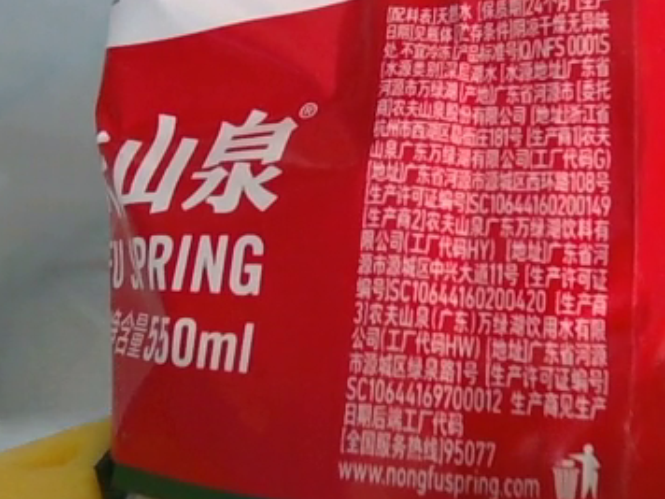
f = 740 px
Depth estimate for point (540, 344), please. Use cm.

around 6.3 cm

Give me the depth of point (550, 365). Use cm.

around 6.3 cm

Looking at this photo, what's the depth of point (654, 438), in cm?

around 6.2 cm

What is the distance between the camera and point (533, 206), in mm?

around 64 mm

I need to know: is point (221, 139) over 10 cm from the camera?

no

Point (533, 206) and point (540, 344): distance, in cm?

around 1.2 cm

